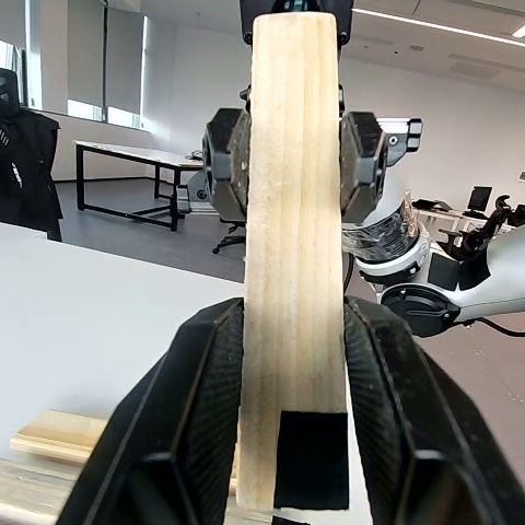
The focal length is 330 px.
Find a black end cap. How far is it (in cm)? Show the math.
Position in the image: (312, 459)
Opposite edges: (277, 460), (347, 460)
Span in pixels = 347 - 277 = 70 px
Real span ≈ 1.8 cm
Distance from the camera = focal length * real span / span in pixels = 330 * 1.8 / 70 = 8.5 cm
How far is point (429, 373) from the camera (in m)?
0.060
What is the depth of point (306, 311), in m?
0.095
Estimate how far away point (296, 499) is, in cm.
8.6
